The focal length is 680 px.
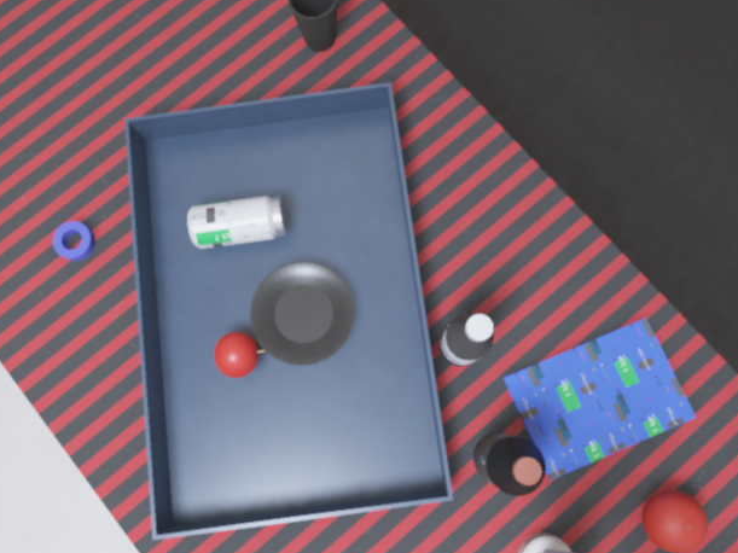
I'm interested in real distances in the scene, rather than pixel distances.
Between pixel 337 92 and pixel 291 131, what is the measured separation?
0.11 metres

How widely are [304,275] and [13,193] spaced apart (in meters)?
0.49

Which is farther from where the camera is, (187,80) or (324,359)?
(187,80)

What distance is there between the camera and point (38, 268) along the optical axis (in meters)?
1.05

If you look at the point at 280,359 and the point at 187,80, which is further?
the point at 187,80

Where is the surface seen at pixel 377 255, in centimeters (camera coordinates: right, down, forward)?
(1.3, -3.2, 103.2)

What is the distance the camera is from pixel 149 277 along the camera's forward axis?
100.7 cm

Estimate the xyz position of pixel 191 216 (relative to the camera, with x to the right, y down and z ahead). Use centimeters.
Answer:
(-25.8, -8.7, 98.6)

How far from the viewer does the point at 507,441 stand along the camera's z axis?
2.697ft

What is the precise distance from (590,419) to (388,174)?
1.544 ft

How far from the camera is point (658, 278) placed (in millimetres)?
1440

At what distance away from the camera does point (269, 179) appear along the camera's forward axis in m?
1.06

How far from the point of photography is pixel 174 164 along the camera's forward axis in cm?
107.1

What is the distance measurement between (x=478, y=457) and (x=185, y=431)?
1.391ft

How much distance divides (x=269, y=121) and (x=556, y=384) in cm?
59.3

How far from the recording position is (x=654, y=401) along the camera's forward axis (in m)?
0.97

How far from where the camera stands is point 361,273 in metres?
1.03

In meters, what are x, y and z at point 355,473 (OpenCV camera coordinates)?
(-0.019, 0.283, 0.971)

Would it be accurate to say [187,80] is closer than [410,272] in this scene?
No

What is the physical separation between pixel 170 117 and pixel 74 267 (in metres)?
0.28

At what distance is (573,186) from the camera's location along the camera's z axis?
4.843 feet
